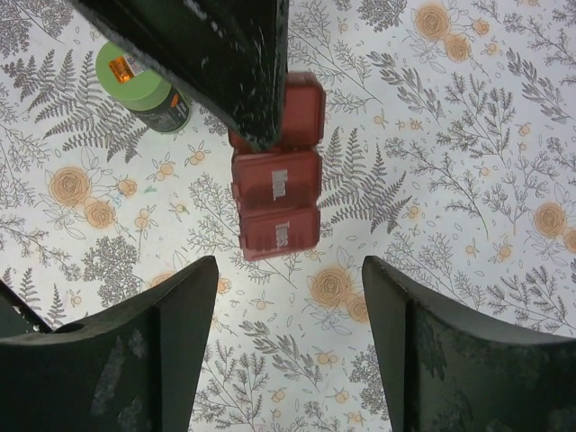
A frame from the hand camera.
Robot hand: nearer to the lid at pixel (x=268, y=236) or to the pill box at pixel (x=304, y=96)?
Answer:
The lid is the nearer one.
